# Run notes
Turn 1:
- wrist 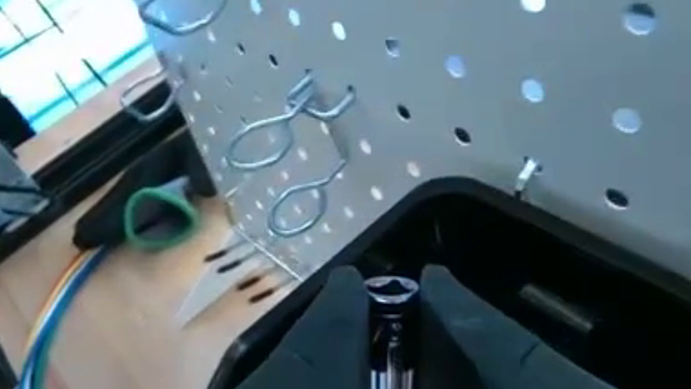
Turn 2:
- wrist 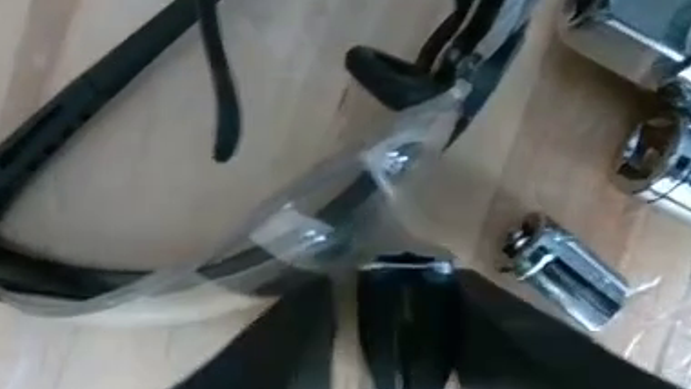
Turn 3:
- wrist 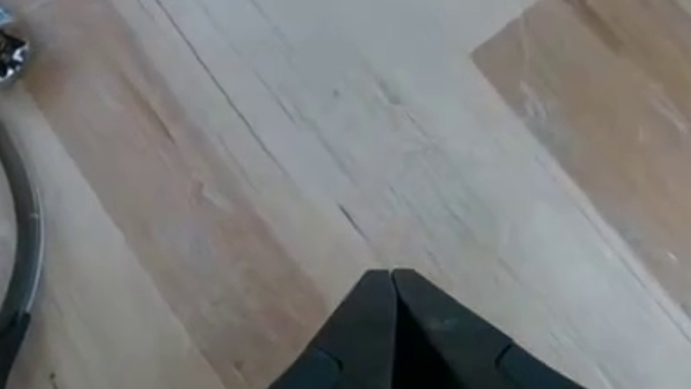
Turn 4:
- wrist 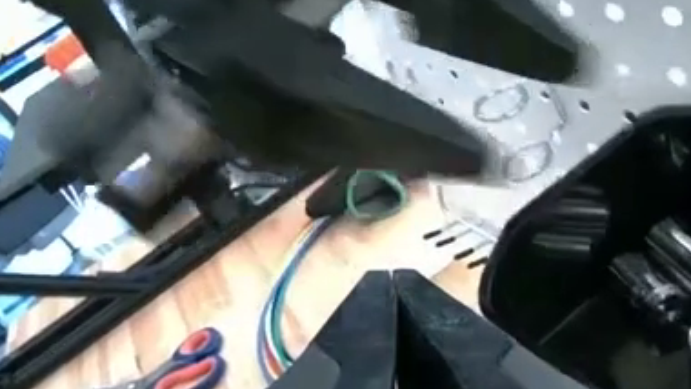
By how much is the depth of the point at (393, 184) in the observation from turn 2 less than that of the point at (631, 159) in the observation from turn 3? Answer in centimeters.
2.6 cm.
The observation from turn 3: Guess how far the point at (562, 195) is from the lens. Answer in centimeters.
12.7 cm.
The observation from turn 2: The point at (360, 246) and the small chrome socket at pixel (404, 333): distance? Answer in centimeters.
1.7 cm.
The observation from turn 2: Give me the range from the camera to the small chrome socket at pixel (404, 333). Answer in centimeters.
9.8 cm.
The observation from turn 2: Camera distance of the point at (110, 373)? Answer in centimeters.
10.0 cm.
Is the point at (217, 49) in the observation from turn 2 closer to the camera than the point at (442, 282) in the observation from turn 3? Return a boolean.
True
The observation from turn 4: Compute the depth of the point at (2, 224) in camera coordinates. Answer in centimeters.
214.6 cm.
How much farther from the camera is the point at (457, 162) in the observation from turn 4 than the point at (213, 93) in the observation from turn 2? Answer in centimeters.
5.7 cm.
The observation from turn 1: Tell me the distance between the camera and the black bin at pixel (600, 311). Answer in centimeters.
17.1 cm.
